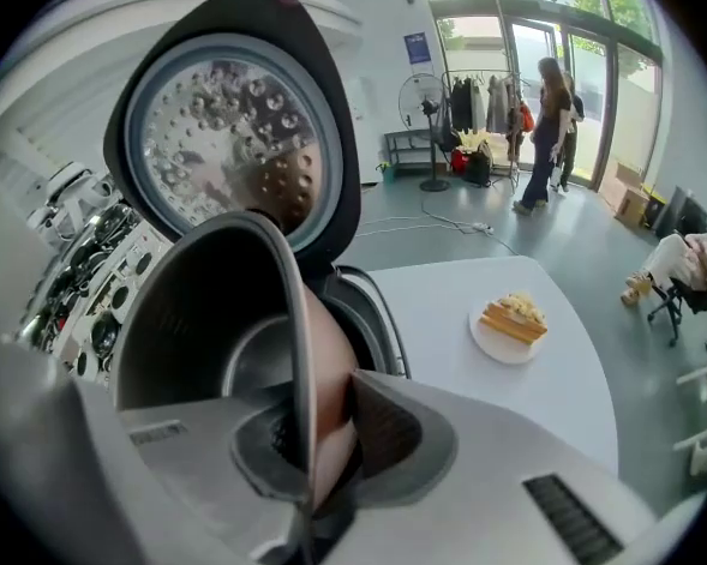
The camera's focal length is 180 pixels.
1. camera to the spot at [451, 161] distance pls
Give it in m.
approx. 2.263 meters
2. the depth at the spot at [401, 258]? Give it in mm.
approx. 1548 millimeters
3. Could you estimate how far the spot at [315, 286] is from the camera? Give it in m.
approx. 0.225 meters
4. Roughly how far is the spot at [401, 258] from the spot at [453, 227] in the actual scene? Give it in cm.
approx. 65.9 centimeters
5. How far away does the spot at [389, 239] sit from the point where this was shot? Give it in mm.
approx. 1757 millimeters
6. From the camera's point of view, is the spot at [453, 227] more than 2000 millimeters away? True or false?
false
